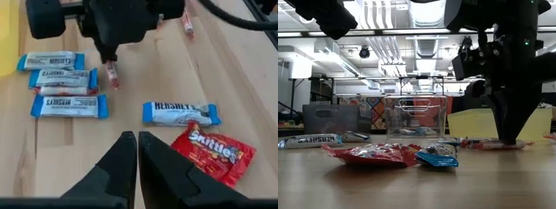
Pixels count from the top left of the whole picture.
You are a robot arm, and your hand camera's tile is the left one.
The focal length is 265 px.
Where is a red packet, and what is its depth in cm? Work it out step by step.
Pixel: (213, 152)
Edges: (181, 135), (246, 169)
Span in pixels = √((246 − 181)² + (169 − 135)²) = 73 px
Actual span ≈ 7.7 cm
Depth = focal length × actual span / span in pixels = 265 × 7.7 / 73 = 28.0 cm
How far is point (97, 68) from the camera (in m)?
0.382
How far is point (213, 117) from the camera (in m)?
0.323
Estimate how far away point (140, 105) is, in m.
0.346
